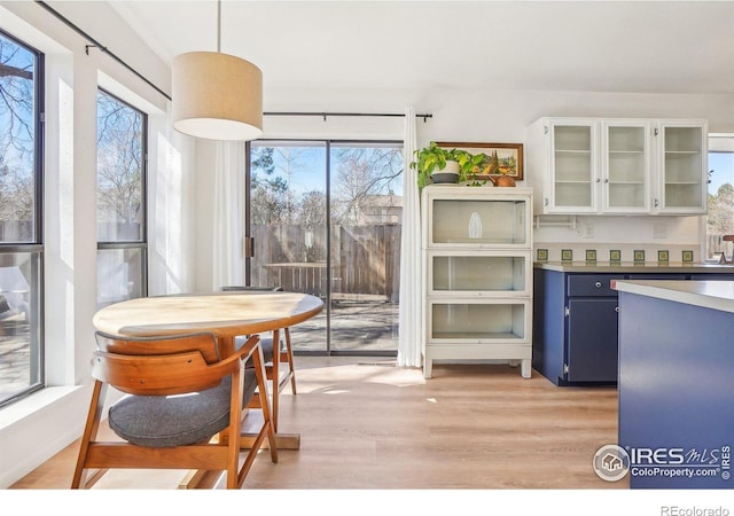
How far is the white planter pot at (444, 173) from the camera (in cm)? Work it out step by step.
Edges: (431, 175), (458, 175)
True span ≈ 22.2 cm
Span in pixels = 458 - 431 = 27 px
Focal length ≈ 410 px
Depth = focal length * true span / span in pixels = 410 * 22.2 / 27 = 337.1 cm
